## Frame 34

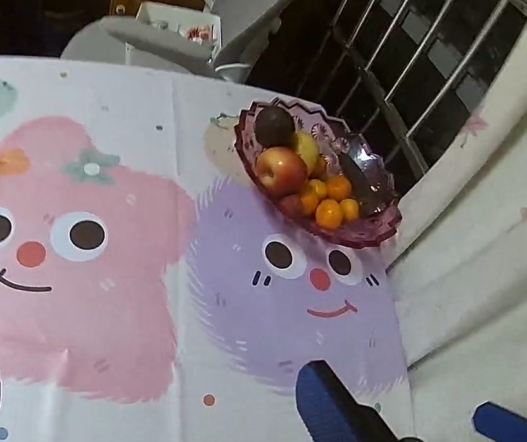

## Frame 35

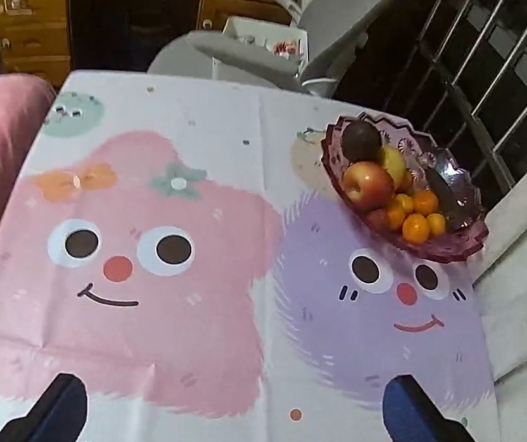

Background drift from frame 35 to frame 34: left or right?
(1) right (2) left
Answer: 2
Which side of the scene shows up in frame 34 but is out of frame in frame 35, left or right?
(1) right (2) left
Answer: 1
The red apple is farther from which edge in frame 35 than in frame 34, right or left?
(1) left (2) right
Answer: 1
